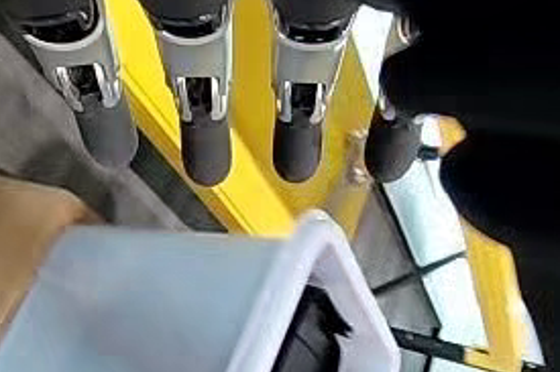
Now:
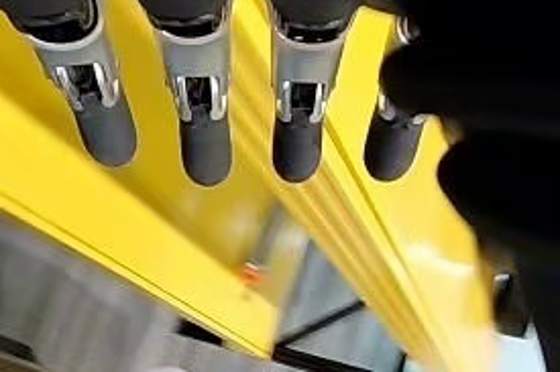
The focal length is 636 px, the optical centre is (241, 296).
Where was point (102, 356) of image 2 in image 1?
hidden
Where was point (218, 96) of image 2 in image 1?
on the gripper
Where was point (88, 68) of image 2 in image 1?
on the gripper
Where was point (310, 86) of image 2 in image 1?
on the gripper
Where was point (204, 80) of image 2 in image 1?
on the gripper
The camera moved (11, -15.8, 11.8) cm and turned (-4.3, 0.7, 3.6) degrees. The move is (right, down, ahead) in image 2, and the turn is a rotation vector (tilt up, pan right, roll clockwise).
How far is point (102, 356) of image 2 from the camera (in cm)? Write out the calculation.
Same point in image 1: hidden, so can't triangulate
Depth by eye ~ 104.7 cm
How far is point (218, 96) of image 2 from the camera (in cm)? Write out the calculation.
Same point in image 1: it moves with the camera, so can't triangulate
Depth by eye ~ 15.6 cm
